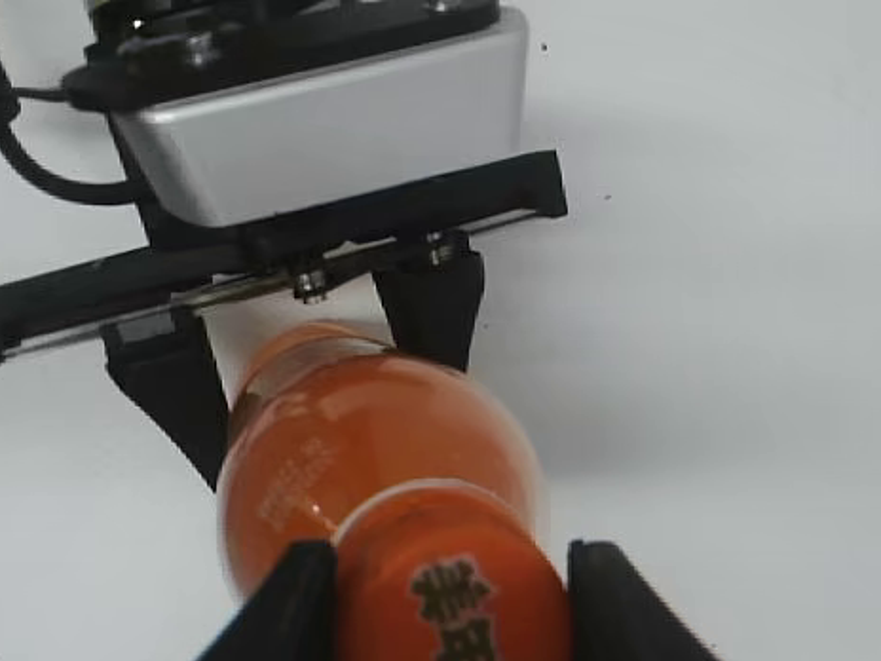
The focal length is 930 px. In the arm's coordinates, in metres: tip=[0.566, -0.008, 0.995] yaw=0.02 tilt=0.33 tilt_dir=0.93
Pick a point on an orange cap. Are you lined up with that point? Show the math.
Orange cap: pixel (456, 648)
Where the gripper would land: (455, 615)
Error right in the picture ≈ -0.002 m
Error up in the picture ≈ 0.001 m
Picture right, in the arm's axes = (cos(yaw), sin(yaw)) = (cos(0.02), sin(0.02)) = (1.000, 0.020)
Picture up, in the arm's axes = (-sin(yaw), cos(yaw)) = (-0.020, 1.000)
Move = error right · picture right + error up · picture up = -0.002 · (1.000, 0.020) + 0.001 · (-0.020, 1.000) = (-0.002, 0.001) m
Goal = tip + move = (0.566, -0.008) + (-0.002, 0.001) = (0.564, -0.007) m
Distance to move = √((-0.002)² + 0.001²) = 0.002 m
Lined up (within 0.02 m)? 0.002 < 0.02, so yes
